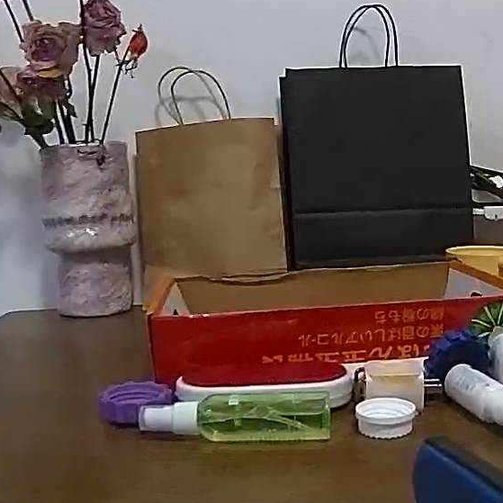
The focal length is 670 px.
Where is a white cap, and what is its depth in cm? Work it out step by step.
Pixel: (383, 419)
Endpoints: (355, 418), (415, 418)
Span in the image = 415 − 355 = 60 px
True span ≈ 4.0 cm
Distance from the camera = focal length × true span ÷ span in the image = 670 × 4.0 ÷ 60 = 44.7 cm
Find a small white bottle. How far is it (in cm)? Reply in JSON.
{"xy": [483, 392], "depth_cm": 42.7}
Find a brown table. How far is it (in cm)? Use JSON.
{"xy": [45, 488], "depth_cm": 38.9}
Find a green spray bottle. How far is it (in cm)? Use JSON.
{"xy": [259, 417], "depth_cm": 43.3}
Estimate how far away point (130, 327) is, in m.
0.841
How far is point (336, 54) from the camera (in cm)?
95.9
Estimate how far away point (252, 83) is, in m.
0.972
